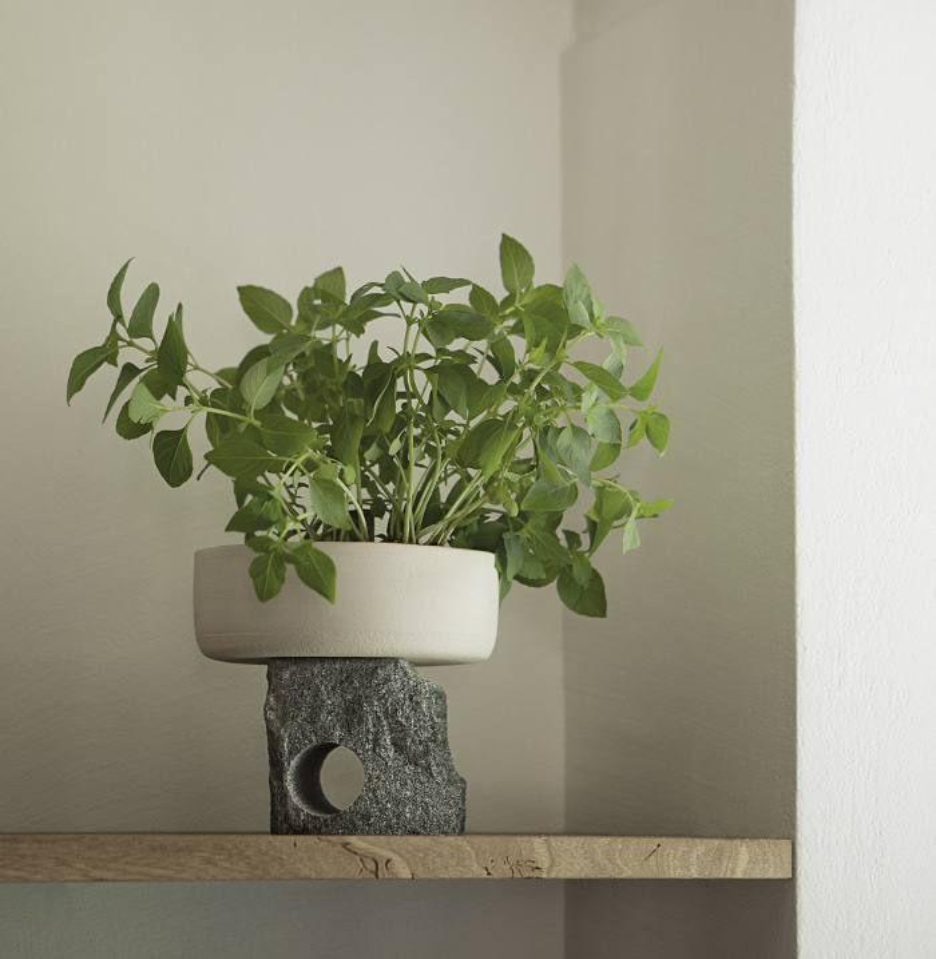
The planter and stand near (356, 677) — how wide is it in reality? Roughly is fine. 19 cm or so.
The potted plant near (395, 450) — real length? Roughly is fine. I make the potted plant near (395, 450) about 40 cm.
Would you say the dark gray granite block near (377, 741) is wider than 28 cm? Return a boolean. False
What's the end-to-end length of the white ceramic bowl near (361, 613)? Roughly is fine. Around 20 cm, longest side.
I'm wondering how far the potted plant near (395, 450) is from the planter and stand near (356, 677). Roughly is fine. roughly 16 cm
